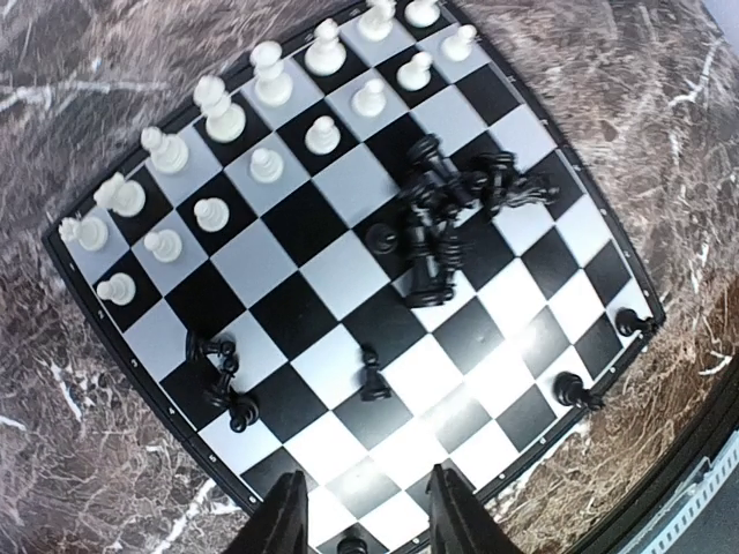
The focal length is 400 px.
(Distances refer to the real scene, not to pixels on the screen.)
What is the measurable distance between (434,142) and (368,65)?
0.197ft

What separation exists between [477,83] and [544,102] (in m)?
0.058

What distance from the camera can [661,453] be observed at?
0.235 metres

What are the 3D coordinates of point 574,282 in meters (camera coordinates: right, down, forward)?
(0.123, 0.002, 0.205)

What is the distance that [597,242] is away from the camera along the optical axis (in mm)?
207

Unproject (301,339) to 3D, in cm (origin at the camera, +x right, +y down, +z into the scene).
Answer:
(-2.8, 3.0, 18.9)

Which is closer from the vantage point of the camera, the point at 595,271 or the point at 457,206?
the point at 457,206

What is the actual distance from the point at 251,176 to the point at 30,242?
15.5 centimetres

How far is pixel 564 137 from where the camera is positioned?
0.672 ft

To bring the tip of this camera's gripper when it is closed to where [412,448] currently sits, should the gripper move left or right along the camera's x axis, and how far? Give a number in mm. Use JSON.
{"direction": "right", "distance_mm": 26}

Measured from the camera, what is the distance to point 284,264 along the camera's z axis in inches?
7.39

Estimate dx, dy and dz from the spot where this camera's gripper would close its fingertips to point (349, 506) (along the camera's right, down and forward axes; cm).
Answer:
(-0.8, 7.0, 10.0)

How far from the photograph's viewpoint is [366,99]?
0.590 ft

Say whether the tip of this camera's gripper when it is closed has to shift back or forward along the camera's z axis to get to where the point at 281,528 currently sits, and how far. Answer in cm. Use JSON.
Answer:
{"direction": "back", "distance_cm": 2.4}

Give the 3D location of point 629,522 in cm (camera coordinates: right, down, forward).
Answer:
(22.5, 20.3, 23.3)

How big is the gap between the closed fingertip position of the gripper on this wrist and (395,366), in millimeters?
103

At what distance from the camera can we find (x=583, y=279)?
20.6 cm

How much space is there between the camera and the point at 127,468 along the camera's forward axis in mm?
195

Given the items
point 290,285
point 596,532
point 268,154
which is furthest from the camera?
point 596,532

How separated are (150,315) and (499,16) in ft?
0.928

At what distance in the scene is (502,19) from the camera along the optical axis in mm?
218

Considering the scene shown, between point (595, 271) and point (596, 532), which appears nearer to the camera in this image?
point (595, 271)

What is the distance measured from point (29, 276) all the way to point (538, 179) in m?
0.304

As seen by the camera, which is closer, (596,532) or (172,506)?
(172,506)

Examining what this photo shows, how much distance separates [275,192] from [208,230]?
0.122ft

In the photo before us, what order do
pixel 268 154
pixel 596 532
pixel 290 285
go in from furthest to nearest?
pixel 596 532
pixel 290 285
pixel 268 154

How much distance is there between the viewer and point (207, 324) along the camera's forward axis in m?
0.184
